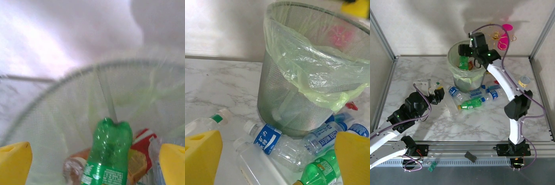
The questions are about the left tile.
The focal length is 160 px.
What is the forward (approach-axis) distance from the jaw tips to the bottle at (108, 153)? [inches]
3.6 inches

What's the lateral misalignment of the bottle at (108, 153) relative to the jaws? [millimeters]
right: 18 millimeters

